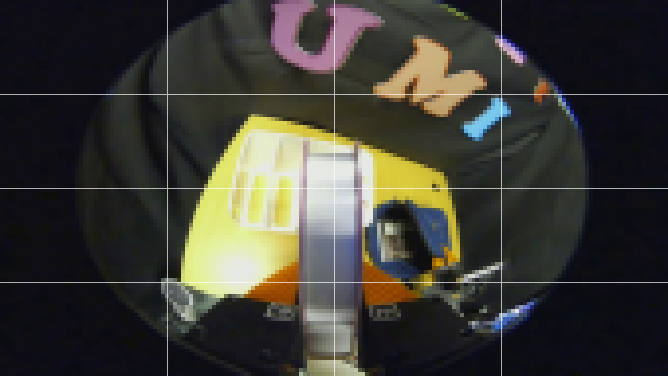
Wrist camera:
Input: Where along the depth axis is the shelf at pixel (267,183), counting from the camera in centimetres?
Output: 49.6 centimeters
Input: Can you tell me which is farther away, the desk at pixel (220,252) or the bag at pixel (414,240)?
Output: the bag
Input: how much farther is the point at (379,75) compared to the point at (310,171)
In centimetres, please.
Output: 25.2 centimeters
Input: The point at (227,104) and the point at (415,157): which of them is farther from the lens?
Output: the point at (415,157)
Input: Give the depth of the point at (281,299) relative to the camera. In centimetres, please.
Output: 7.7 centimeters
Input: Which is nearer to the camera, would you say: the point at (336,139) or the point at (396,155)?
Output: the point at (336,139)
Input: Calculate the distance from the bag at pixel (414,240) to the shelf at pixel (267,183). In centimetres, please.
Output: 53.4 centimeters
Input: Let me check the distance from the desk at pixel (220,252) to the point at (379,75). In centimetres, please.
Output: 69.1 centimeters
